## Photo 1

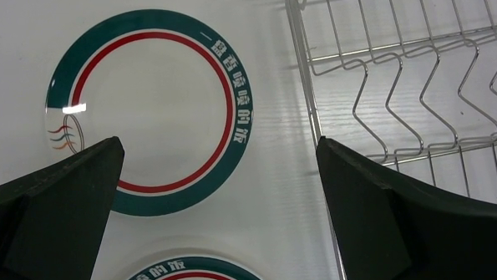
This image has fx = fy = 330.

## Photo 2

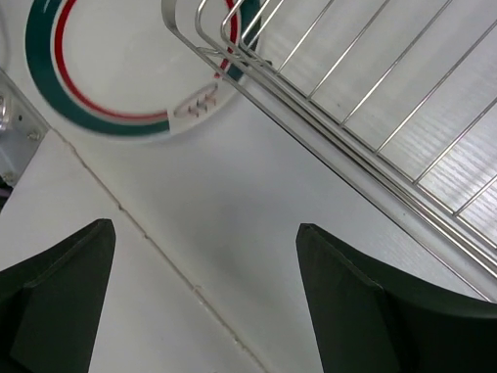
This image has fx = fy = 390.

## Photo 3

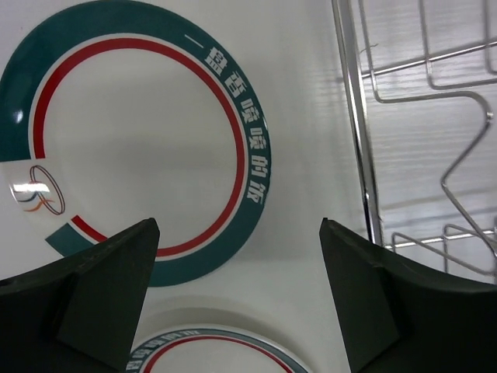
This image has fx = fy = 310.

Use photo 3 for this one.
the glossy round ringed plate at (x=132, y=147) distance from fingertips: 119 mm
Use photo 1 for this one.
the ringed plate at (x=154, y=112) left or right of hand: left
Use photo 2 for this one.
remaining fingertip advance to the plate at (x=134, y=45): 245 mm
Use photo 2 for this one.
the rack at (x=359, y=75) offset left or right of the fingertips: right by 113 mm
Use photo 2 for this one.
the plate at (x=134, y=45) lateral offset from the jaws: left by 65 mm
